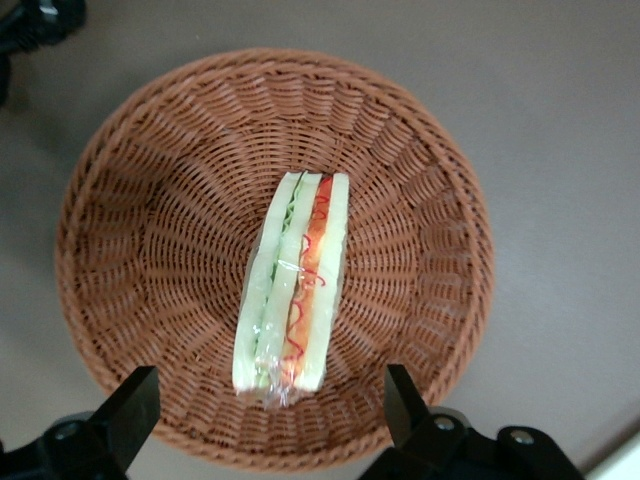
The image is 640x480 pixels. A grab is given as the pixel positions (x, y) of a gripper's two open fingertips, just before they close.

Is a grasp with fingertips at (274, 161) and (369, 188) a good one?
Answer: No

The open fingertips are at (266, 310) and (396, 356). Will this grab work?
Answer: No

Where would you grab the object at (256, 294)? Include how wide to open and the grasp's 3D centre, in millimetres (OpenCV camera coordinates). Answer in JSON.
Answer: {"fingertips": [[212, 350], [362, 305]], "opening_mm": 89, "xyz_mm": [-20, 47, 219]}

